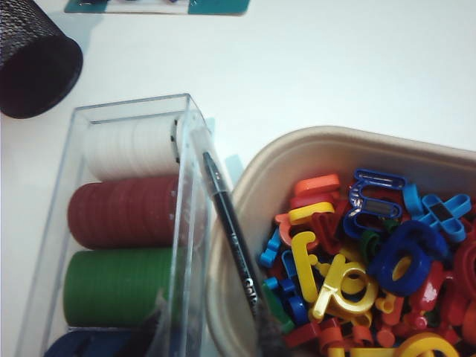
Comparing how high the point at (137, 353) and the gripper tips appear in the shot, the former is lower.
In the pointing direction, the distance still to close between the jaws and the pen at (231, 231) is 4.5 centimeters.
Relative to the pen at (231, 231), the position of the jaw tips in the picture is lower.
